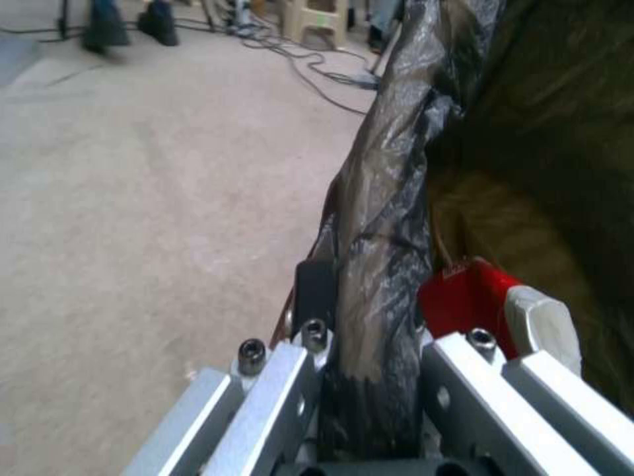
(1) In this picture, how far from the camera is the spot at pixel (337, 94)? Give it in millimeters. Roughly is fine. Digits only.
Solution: 1290
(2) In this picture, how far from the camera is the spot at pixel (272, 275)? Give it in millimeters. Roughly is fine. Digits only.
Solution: 632
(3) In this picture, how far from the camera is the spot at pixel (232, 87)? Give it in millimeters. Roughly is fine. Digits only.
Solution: 1141
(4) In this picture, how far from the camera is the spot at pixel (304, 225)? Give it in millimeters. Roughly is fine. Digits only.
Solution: 745
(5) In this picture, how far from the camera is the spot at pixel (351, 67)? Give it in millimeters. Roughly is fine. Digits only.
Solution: 1533
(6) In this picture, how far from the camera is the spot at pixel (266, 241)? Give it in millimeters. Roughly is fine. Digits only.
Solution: 689
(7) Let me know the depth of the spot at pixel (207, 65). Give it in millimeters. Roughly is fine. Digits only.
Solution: 1230
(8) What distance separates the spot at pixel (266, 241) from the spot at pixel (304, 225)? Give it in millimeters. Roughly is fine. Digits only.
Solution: 102
